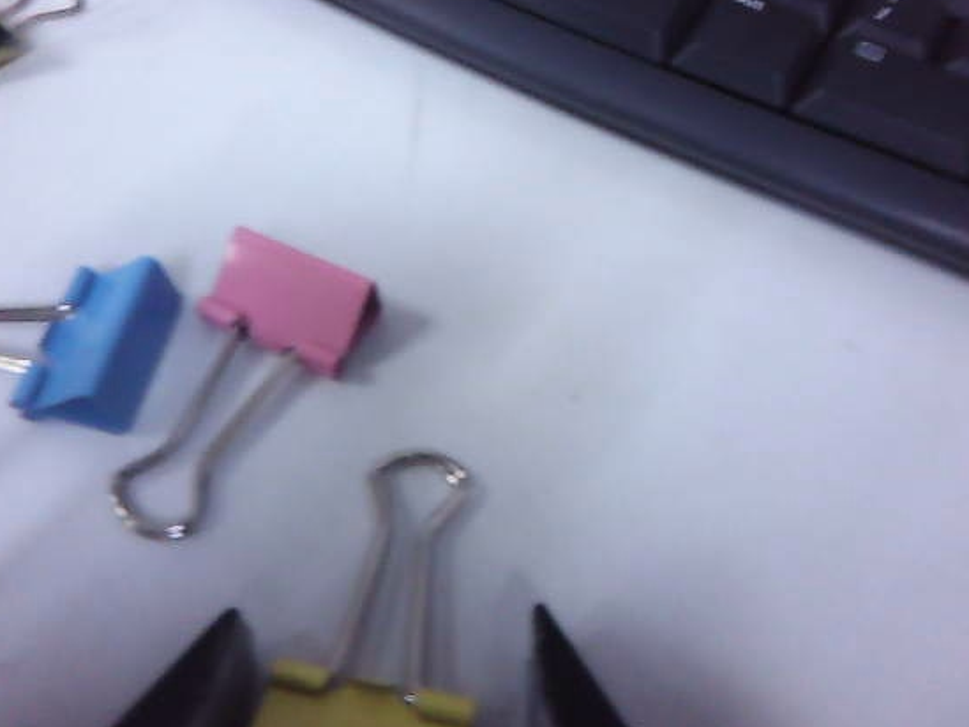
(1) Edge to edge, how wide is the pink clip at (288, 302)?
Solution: Side to side, the width of the pink clip at (288, 302) is about 16 mm.
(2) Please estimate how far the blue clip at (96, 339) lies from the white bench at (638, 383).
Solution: The straight-line distance between the blue clip at (96, 339) and the white bench is 85 mm.
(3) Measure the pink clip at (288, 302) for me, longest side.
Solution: Along its longest axis, the pink clip at (288, 302) measures 25 mm.
